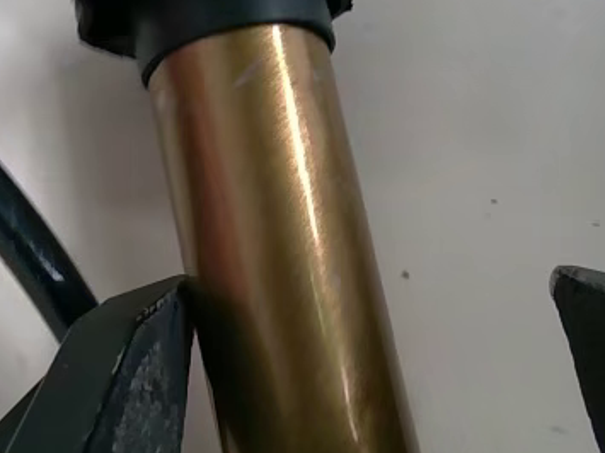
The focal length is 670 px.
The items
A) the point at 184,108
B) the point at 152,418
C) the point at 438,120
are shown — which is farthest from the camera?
the point at 438,120

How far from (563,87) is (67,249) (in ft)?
0.32

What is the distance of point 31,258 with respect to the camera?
0.322ft

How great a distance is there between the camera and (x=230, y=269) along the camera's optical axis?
91 millimetres

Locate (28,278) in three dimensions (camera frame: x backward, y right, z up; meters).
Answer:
(-0.099, -0.041, -0.008)

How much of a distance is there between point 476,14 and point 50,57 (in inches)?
3.09

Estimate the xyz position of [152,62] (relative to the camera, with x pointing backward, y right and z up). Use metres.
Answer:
(-0.096, -0.022, 0.024)

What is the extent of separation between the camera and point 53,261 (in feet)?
0.33

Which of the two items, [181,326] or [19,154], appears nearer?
[181,326]

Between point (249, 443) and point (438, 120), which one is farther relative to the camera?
point (438, 120)

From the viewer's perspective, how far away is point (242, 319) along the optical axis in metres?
0.09

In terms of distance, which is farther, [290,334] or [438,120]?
[438,120]

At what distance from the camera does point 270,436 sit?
0.09m

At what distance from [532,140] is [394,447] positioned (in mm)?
66

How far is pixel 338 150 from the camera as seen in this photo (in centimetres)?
9.6

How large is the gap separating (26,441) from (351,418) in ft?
0.14

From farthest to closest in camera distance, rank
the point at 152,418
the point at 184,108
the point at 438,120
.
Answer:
the point at 438,120
the point at 184,108
the point at 152,418

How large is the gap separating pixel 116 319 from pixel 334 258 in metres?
0.03

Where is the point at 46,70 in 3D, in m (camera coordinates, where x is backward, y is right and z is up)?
(-0.115, -0.044, 0.027)

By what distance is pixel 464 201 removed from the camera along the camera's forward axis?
120 millimetres

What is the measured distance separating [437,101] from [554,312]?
4.3cm

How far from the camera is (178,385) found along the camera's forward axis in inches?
3.36

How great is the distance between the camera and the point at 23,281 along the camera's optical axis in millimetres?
100
